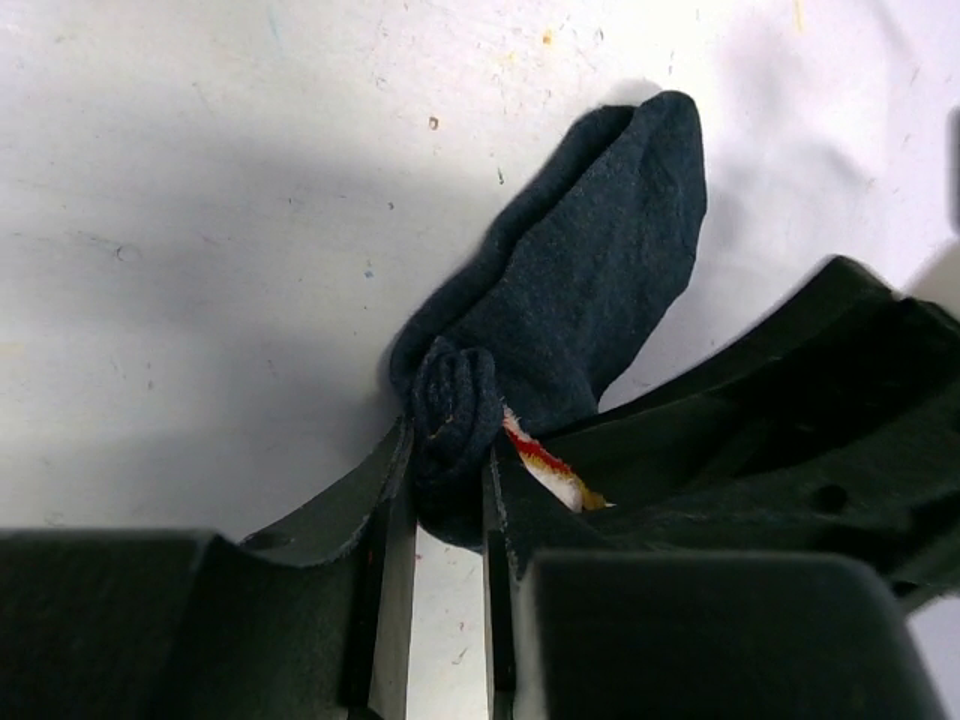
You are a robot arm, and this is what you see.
Prompt: If the gripper moves 31 mm in the direction it points, is it still short of the dark teal sock at pixel [584, 285], or not?
Response: yes

Prompt: Tell me the sideways offset of the dark teal sock at pixel [584, 285] relative to the end effector. In mm, please. A rough figure will do.
Response: 38 mm to the right

